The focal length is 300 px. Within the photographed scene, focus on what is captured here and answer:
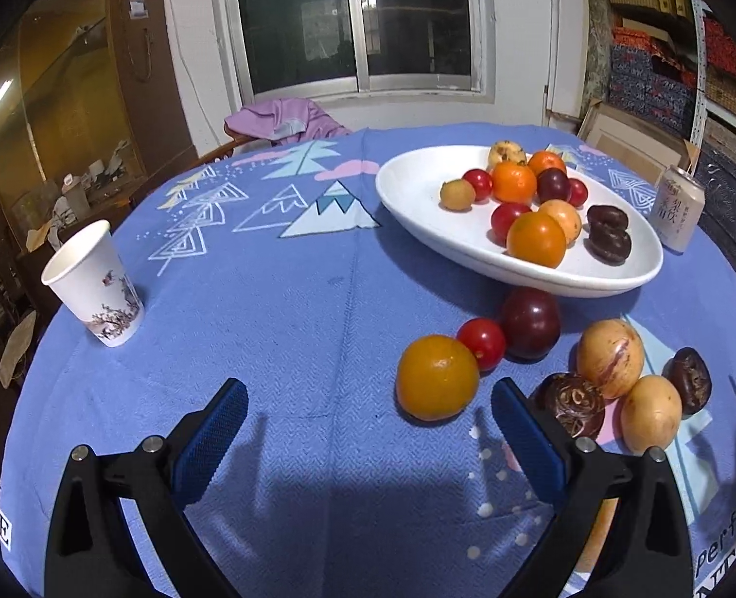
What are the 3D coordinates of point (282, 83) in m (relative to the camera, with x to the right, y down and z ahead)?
(-0.398, -0.998, 1.081)

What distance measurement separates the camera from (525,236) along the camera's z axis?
15.1cm

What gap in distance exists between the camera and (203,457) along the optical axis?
70mm

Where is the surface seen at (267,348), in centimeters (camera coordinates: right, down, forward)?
(-6.0, 3.0, 16.9)

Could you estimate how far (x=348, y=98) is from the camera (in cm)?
107.0

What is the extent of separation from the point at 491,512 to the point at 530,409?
0.188 feet

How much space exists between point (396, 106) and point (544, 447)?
4.390 ft

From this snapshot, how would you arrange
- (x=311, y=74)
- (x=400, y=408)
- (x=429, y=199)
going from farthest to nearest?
(x=311, y=74)
(x=429, y=199)
(x=400, y=408)

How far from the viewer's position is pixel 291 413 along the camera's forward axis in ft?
0.46

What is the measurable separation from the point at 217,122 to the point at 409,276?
1330mm

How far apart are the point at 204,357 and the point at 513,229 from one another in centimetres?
20.5

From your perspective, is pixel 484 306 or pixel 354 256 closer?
pixel 484 306

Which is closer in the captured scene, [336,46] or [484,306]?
[484,306]

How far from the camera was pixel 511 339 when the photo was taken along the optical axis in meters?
0.14

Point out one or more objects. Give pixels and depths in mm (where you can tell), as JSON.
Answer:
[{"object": "orange", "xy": [436, 377], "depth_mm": 112}, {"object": "white plate", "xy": [422, 221]}, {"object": "blue tablecloth", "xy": [286, 289], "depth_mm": 205}]

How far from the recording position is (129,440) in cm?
12.3

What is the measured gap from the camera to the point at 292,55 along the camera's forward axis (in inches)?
38.93

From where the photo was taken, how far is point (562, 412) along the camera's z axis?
0.10 metres
